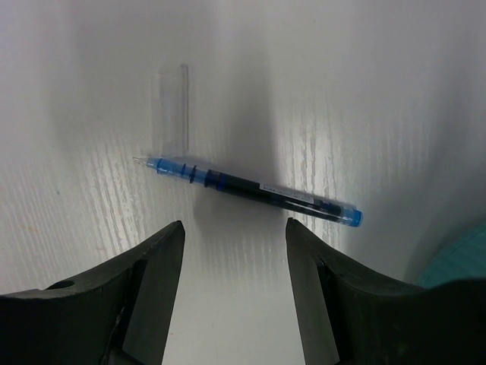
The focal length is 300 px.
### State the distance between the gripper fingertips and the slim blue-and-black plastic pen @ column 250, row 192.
approx. 1.9 cm

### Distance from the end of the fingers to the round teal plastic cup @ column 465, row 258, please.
approx. 11.1 cm

